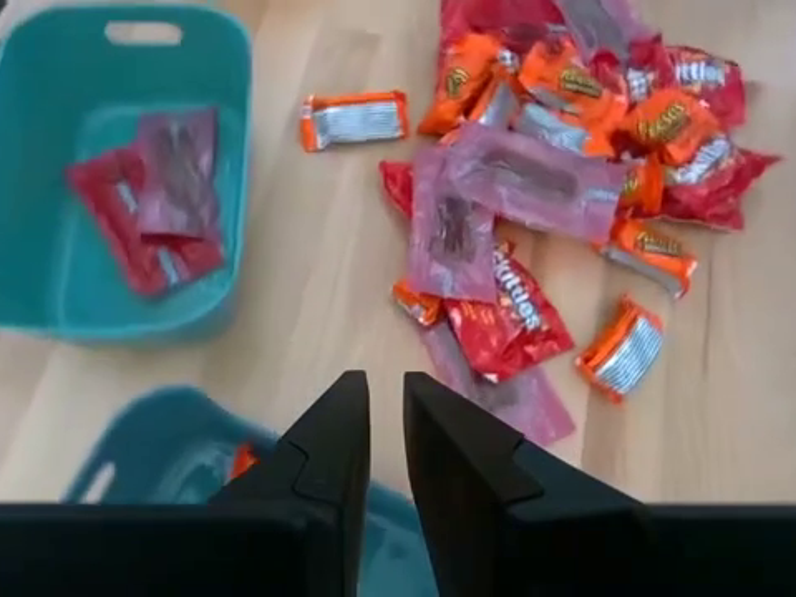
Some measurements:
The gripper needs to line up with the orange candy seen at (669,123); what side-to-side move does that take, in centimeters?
21.3 centimeters right.
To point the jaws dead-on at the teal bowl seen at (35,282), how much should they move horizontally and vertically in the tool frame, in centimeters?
20.0 centimeters left and 4.5 centimeters down.
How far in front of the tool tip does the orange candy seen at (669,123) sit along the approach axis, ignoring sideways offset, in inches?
11.5 inches.
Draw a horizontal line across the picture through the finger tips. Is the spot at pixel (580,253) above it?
Yes.
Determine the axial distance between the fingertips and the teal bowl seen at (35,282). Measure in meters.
0.214 meters.
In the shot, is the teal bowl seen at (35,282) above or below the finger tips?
Above.
